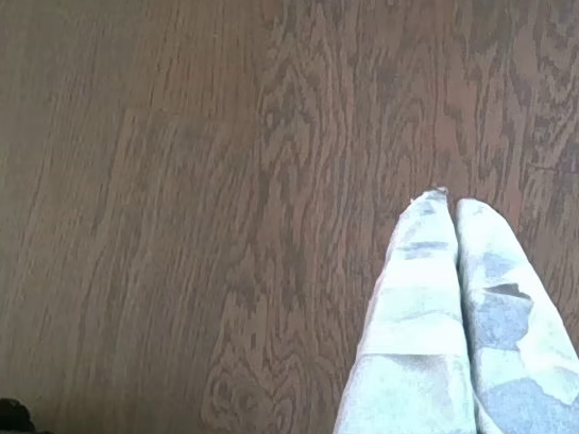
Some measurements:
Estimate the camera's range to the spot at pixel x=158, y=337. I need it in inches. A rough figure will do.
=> approximately 25 inches
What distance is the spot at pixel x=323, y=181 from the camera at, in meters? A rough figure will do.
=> approximately 0.64 meters
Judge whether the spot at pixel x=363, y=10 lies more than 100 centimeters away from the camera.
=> no
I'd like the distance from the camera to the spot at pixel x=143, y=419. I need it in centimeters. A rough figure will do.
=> approximately 63 centimeters
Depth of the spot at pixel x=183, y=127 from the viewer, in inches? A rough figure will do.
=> approximately 26 inches
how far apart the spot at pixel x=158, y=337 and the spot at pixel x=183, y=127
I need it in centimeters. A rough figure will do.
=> approximately 20 centimeters
